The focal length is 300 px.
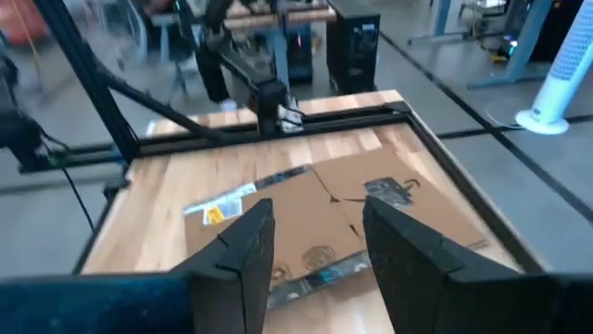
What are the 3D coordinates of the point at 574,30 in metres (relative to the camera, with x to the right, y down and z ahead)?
(1.558, -0.753, 1.670)

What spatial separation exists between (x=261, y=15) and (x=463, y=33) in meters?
2.564

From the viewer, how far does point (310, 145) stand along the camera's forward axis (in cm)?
75.7

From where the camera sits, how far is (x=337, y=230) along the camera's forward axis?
0.506 metres

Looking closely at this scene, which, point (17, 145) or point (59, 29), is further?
point (17, 145)

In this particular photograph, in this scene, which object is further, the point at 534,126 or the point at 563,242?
the point at 534,126

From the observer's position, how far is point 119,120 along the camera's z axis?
2.305 feet

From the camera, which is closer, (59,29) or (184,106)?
(59,29)

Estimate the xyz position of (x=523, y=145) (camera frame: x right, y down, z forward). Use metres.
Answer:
(1.432, -0.125, 1.872)

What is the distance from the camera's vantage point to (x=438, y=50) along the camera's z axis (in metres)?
3.124

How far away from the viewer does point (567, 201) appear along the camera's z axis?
1519 millimetres

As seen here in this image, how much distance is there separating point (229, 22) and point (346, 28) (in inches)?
30.58

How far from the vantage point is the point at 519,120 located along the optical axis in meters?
2.057

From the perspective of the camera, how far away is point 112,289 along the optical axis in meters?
0.037

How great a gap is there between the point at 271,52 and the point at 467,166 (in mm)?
1499

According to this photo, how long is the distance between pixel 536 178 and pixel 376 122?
1.426 m

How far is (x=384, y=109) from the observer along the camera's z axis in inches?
32.63

